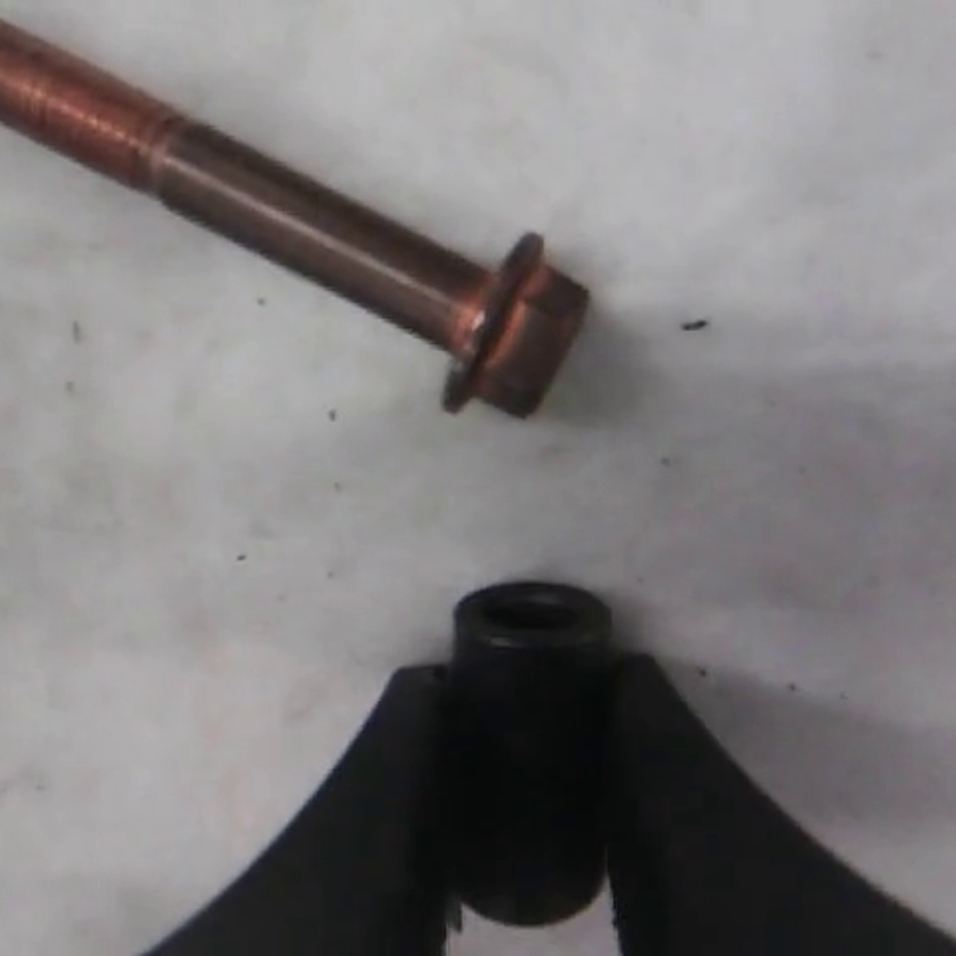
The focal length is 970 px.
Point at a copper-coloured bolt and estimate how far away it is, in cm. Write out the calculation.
Position in the image: (508, 319)
Edges: (4, 125), (566, 352)
Apparent size = sqrt((566 - 4)^2 + (352 - 125)^2) = 606 px
True size ≈ 6.3 cm
Depth = focal length * true size / apparent size = 970 * 6.3 / 606 = 10.1 cm
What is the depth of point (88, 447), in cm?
11.0
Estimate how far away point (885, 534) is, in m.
0.109
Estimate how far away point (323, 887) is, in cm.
7.3
